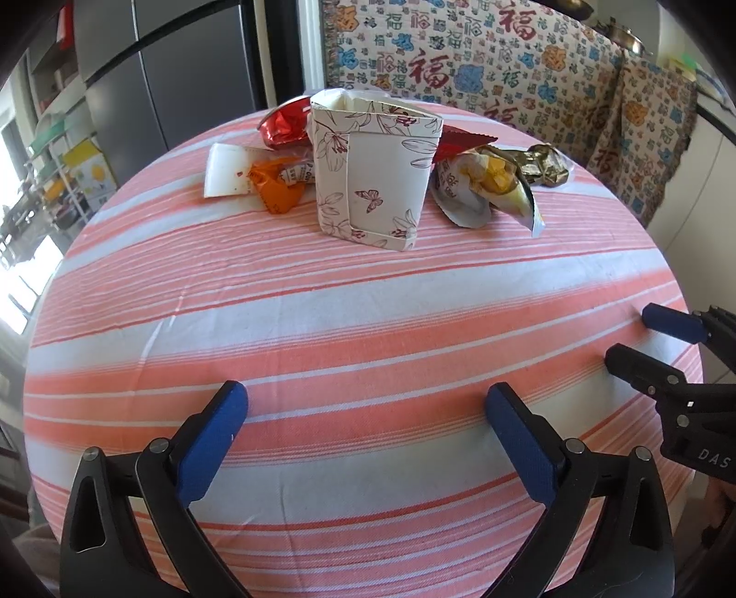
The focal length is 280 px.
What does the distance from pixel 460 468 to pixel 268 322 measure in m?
0.108

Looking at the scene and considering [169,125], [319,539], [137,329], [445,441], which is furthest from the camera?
[169,125]

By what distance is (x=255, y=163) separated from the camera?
18.0cm

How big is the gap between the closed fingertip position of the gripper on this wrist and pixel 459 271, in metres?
0.078

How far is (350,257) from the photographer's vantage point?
15.7cm

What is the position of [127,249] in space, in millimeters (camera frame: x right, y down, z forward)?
(-197, -46, 170)

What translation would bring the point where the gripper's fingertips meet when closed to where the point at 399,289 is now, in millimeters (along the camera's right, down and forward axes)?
(18, -42, 13)

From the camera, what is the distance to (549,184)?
0.208 m

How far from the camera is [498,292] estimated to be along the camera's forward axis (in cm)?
14.3

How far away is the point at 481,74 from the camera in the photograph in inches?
22.04

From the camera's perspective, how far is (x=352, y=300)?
14.0cm

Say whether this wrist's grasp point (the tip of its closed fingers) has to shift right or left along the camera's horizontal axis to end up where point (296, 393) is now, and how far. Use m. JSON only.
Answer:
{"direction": "left", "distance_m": 0.028}

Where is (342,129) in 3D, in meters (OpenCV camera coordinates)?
(-0.010, -0.074, 0.103)

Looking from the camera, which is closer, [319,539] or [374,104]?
[319,539]

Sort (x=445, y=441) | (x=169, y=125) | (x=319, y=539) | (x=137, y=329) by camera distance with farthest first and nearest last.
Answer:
(x=169, y=125) > (x=137, y=329) > (x=445, y=441) > (x=319, y=539)

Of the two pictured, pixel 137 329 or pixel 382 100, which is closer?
pixel 382 100

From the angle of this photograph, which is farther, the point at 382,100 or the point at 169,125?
the point at 169,125

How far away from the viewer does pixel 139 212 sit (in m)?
0.202

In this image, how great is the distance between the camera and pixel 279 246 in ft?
0.534

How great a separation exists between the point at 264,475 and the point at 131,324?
12.3cm

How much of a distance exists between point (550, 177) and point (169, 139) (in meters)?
1.110

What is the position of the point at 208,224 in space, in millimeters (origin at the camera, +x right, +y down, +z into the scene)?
(-116, -59, 180)

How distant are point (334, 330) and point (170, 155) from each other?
0.368 metres

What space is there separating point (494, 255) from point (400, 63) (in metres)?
0.765

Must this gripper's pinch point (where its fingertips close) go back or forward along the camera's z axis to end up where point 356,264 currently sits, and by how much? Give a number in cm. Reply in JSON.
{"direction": "forward", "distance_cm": 2.3}

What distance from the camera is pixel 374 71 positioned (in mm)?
600

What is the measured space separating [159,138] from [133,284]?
994 mm
